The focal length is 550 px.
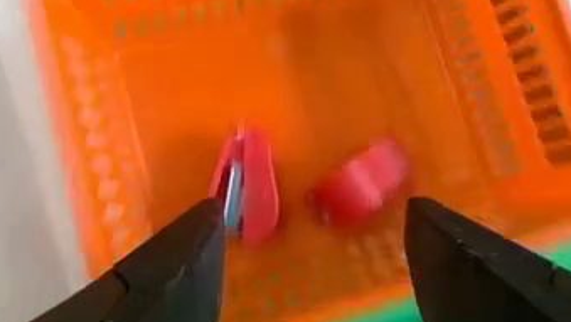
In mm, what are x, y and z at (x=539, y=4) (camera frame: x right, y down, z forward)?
(80, -49, 169)

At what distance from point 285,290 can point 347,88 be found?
0.261 feet

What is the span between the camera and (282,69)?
0.668ft

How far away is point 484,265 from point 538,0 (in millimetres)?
124

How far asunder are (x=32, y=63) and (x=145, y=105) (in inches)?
1.69

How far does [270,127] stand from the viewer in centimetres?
20.0

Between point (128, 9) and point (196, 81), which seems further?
point (196, 81)

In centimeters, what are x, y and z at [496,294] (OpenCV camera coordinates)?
(2.8, 1.8, 7.4)

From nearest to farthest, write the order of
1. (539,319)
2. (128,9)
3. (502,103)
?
1. (539,319)
2. (128,9)
3. (502,103)

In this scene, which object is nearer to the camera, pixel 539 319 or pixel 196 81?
pixel 539 319

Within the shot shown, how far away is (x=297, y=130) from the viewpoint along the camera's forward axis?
0.202 m

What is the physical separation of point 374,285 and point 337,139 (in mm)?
70

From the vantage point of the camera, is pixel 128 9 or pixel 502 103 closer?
pixel 128 9

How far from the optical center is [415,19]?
21.4 centimetres

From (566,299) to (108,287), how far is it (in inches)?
2.22

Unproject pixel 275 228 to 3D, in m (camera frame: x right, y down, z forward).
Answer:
(-0.004, 0.024, 0.195)

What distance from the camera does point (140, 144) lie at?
19.1cm

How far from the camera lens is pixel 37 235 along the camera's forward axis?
18.4 centimetres

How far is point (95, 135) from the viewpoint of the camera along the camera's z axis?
0.150m

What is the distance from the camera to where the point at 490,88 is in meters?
0.197

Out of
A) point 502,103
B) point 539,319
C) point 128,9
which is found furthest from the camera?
point 502,103

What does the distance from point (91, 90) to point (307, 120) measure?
7.9cm

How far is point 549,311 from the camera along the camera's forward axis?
6.5 centimetres
